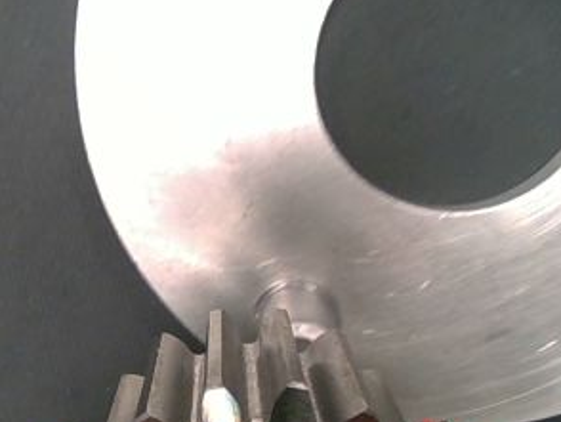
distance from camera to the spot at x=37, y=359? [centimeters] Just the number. 15.0
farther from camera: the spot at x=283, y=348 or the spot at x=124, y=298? spot at x=124, y=298
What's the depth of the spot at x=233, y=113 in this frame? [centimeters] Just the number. 13.6
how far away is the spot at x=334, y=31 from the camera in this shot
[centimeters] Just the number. 13.8
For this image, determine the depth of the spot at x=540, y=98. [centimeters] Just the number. 14.1
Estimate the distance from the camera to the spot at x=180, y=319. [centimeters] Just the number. 14.2
